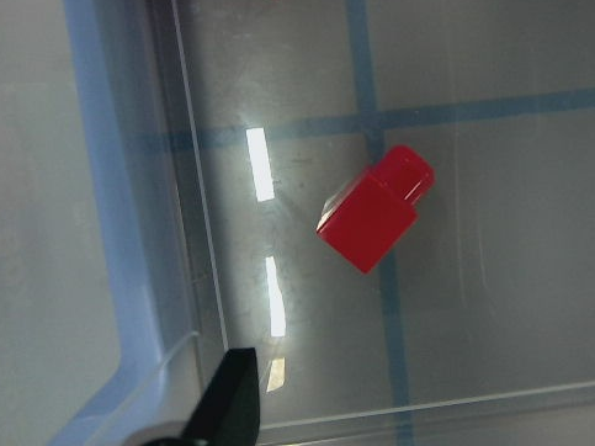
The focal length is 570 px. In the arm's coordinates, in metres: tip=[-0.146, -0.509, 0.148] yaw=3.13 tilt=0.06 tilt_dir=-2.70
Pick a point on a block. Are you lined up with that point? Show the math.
Block: pixel (375, 212)
Going straight down, the gripper lands at: (396, 239)
Error right in the picture ≈ -0.011 m
Error up in the picture ≈ 0.022 m
Picture right, in the arm's axes = (cos(yaw), sin(yaw)) = (cos(3.13), sin(3.13)) = (-1.000, 0.012)
Picture up, in the arm's axes = (-sin(yaw), cos(yaw)) = (-0.012, -1.000)
Move = error right * picture right + error up * picture up = -0.011 * (-1.000, 0.012) + 0.022 * (-0.012, -1.000) = (0.011, -0.022) m
Target = tip + move = (-0.146, -0.509) + (0.011, -0.022) = (-0.135, -0.531) m
Length of the move = sqrt(0.011^2 + (-0.022)^2) = 0.025 m
Lined up (within 0.02 m)? 0.025 >= 0.02, so no
